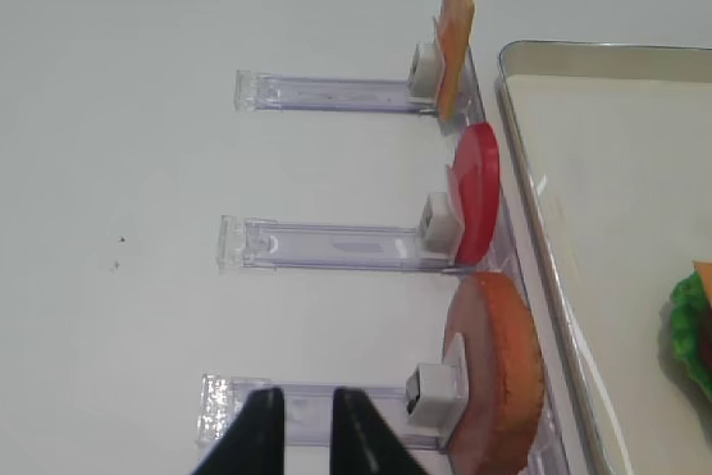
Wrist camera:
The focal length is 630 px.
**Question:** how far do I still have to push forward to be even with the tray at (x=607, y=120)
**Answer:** Around 383 mm.

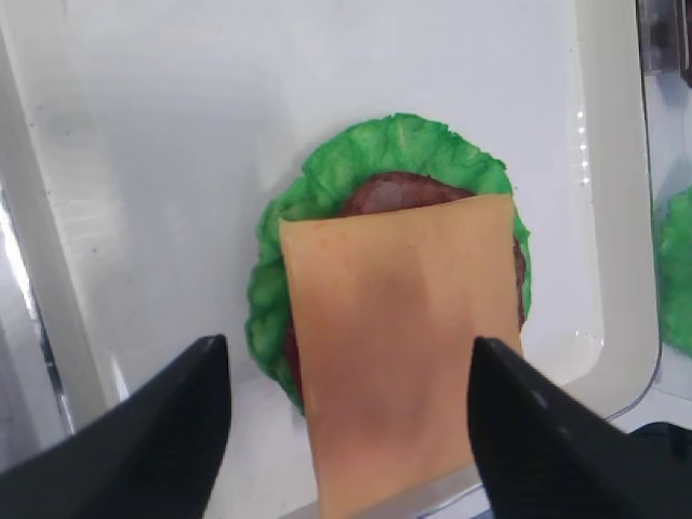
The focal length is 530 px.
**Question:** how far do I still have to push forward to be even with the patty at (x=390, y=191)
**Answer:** Around 57 mm.

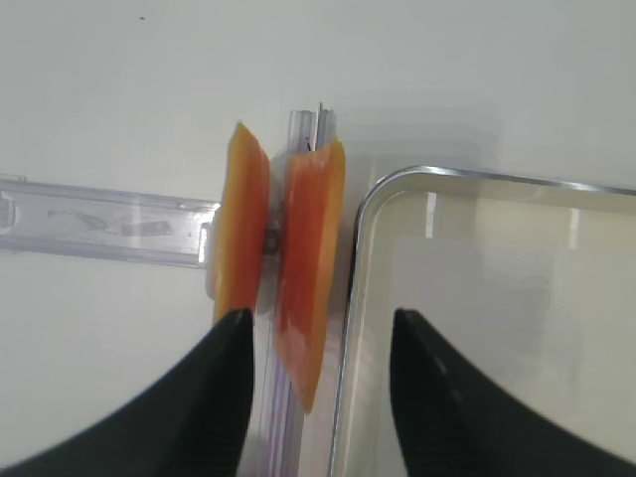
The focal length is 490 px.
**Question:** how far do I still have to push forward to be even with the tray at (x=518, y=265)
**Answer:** Around 120 mm.

